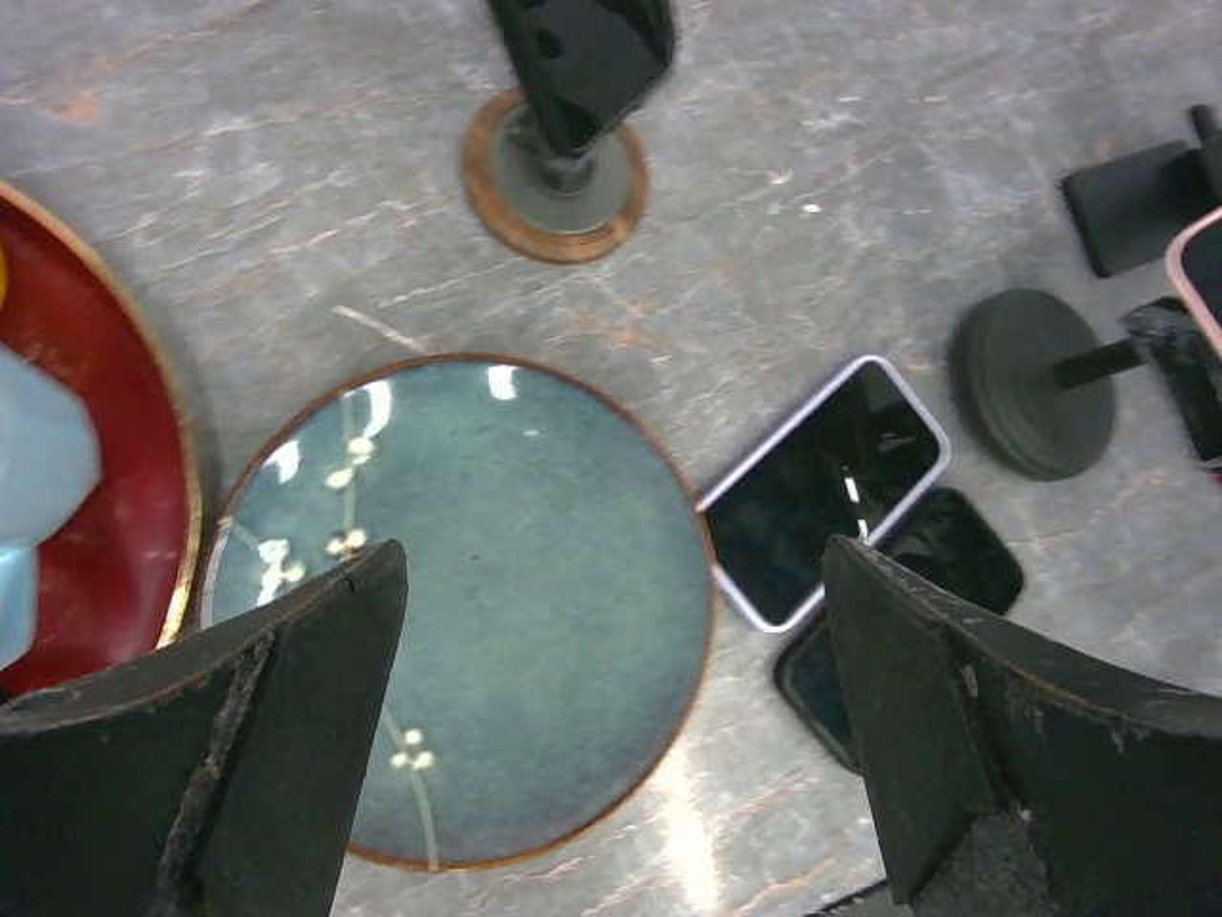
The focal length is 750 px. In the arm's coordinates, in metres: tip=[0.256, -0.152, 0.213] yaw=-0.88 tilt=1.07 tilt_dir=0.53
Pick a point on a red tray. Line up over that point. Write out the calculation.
Red tray: at (117, 568)
Spot straight below the gripper: (497, 575)
Gap right in the picture ≈ -0.151 m
Gap up in the picture ≈ 0.001 m
Picture right, in the arm's axes = (cos(yaw), sin(yaw)) = (cos(-0.88), sin(-0.88)) = (0.637, -0.771)
Picture up, in the arm's axes = (-sin(yaw), cos(yaw)) = (0.771, 0.637)
Move = gap right * picture right + gap up * picture up = -0.151 * (0.637, -0.771) + 0.001 * (0.771, 0.637) = (-0.095, 0.117) m
Goal = tip + move = (0.256, -0.152) + (-0.095, 0.117) = (0.161, -0.035) m
Distance to move = sqrt((-0.095)^2 + 0.117^2) = 0.151 m
Already lined up (within 0.02 m)? 0.151 >= 0.02, so no
